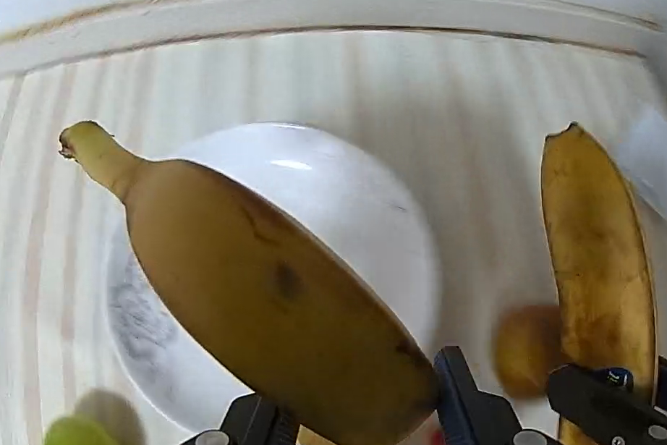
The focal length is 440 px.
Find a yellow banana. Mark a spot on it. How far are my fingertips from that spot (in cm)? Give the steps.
Where the fingertips would meet: at (365, 356), depth ≈ 13.1 cm
Yellow banana: at (253, 286), depth ≈ 7.8 cm
Ahead = object depth − fingertip depth = 7.8 − 13.1 = -5.3 cm
Right of the fingertips ≈ -2.0 cm
Down from the fingertips ≈ -2.6 cm
Straight-line distance = √(ahead² + right² + down²) = √((-5.3)² + (-2.0)² + (-2.6)²) = 6.2 cm
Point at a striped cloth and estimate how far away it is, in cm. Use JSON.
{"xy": [20, 323], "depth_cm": 25.5}
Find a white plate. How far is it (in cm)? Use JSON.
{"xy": [309, 172], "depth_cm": 31.0}
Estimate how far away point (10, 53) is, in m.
0.280
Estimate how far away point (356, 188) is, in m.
0.308
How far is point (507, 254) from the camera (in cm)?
32.2
